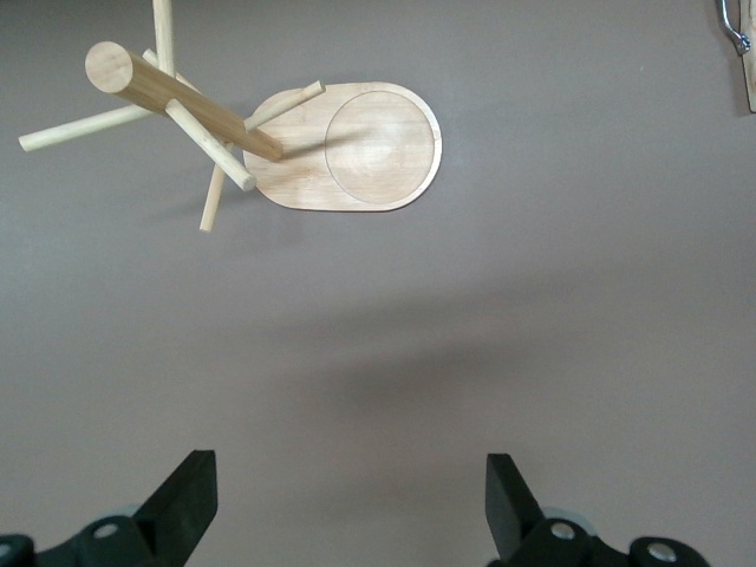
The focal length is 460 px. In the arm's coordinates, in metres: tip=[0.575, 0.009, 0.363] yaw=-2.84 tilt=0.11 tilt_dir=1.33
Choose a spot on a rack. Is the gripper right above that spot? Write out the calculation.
Rack: at (354, 148)
Spot straight below the gripper: (391, 284)
Gap right in the picture ~ -0.037 m
Gap up in the picture ~ 0.152 m
Picture right, in the arm's axes = (cos(yaw), sin(yaw)) = (cos(-2.84), sin(-2.84)) = (-0.955, -0.297)
Picture up, in the arm's axes = (-sin(yaw), cos(yaw)) = (0.297, -0.955)
Move = gap right * picture right + gap up * picture up = -0.037 * (-0.955, -0.297) + 0.152 * (0.297, -0.955) = (0.080, -0.134) m
Goal = tip + move = (0.575, 0.009) + (0.080, -0.134) = (0.655, -0.125) m
Distance to move = sqrt(0.080**2 + (-0.134)**2) = 0.156 m
Lined up (within 0.02 m)? 0.156 >= 0.02, so no
